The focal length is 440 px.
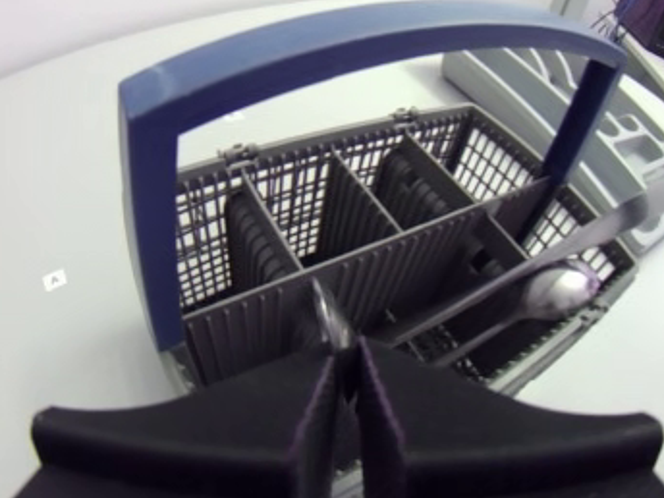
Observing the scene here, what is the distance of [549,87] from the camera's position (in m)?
0.459

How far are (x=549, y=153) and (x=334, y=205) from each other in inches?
4.91

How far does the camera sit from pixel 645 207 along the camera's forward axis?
0.555 feet

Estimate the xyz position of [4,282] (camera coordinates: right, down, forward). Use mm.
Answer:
(-246, 28, 262)

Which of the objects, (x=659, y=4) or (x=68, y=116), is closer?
(x=68, y=116)

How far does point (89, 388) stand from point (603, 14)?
1.646 metres

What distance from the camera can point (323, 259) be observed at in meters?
0.255

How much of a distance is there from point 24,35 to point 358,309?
564 mm

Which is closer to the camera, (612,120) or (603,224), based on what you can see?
(603,224)

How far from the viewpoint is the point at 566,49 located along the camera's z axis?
0.400 feet

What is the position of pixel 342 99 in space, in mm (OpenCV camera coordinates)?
(11, -163, 457)

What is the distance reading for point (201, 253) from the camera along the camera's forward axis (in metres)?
0.210

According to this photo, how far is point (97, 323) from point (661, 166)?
24.12 inches

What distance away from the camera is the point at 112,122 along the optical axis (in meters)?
0.388

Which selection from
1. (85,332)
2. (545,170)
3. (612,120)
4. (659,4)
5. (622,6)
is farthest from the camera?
(622,6)

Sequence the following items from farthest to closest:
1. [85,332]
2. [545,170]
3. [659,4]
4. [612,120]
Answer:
1. [659,4]
2. [612,120]
3. [85,332]
4. [545,170]

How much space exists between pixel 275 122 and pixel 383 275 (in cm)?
26.9

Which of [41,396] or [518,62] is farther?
[518,62]

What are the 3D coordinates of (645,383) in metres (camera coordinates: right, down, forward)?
(0.255, 0.113, 0.279)

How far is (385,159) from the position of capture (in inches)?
9.68

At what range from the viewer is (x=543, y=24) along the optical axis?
110 mm

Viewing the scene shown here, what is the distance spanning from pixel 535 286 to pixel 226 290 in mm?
161

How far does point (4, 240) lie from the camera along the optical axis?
283 mm
